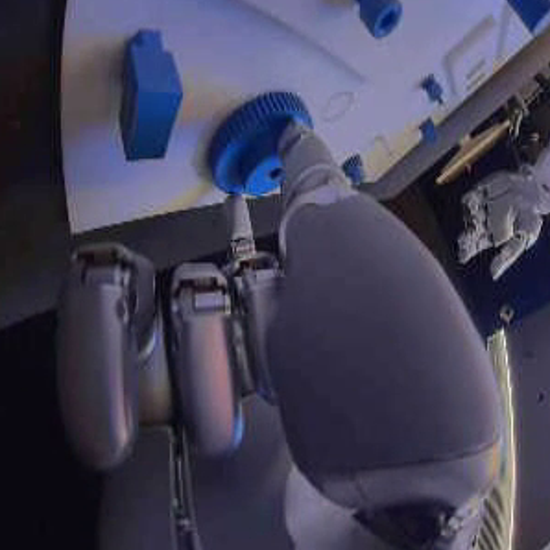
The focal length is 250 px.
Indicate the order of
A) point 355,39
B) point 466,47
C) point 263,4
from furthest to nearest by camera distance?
point 466,47
point 355,39
point 263,4

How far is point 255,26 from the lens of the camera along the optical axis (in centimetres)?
7.0

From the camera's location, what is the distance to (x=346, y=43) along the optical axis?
0.088m

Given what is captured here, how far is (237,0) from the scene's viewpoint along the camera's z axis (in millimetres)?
58

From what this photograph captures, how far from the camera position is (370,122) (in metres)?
0.184

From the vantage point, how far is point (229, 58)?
7.7 cm

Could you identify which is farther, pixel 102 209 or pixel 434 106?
pixel 434 106

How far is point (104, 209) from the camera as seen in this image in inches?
4.41

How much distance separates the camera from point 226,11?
0.061 metres

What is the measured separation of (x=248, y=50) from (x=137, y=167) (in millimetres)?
65

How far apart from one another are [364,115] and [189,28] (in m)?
0.149

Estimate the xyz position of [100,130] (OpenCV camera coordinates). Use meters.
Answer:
(-0.067, -0.041, 0.075)

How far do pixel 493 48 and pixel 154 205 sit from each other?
0.308 metres

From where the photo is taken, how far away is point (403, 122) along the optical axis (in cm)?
21.6

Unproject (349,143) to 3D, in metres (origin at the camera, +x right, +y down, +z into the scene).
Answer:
(0.065, -0.093, 0.199)

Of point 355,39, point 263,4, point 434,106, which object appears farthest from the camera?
point 434,106

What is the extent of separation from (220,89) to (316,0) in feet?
0.153

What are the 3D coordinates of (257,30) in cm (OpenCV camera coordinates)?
(-0.8, -6.9, 7.1)

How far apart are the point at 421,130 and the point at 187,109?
284 mm

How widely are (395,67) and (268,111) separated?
0.315ft

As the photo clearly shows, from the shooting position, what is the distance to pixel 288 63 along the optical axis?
0.303ft

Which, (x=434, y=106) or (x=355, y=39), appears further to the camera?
(x=434, y=106)

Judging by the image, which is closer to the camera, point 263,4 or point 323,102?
point 263,4
